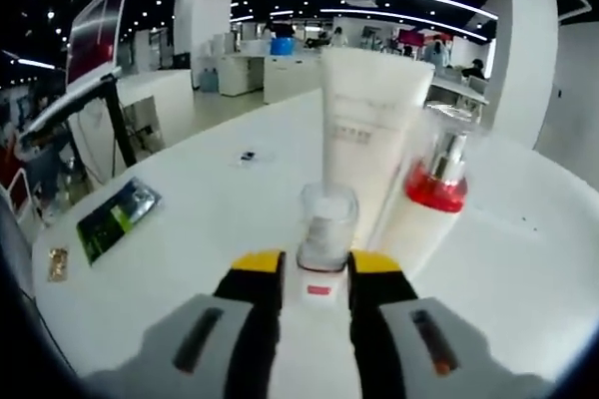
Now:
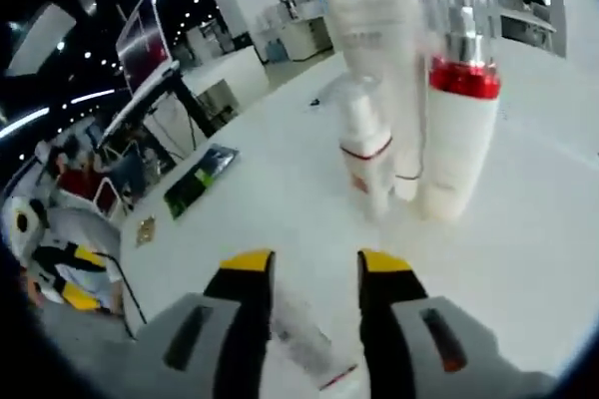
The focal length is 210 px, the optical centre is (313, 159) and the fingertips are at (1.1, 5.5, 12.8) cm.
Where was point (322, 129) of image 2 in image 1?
[254, 191]
